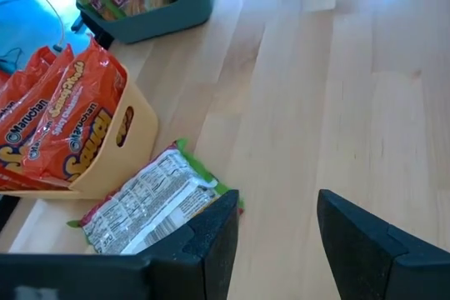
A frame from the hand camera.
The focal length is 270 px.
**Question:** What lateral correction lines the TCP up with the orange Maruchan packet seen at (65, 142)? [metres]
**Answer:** Roughly 0.164 m left.

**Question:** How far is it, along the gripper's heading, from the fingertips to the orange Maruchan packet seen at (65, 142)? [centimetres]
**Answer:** Roughly 11.2 cm.

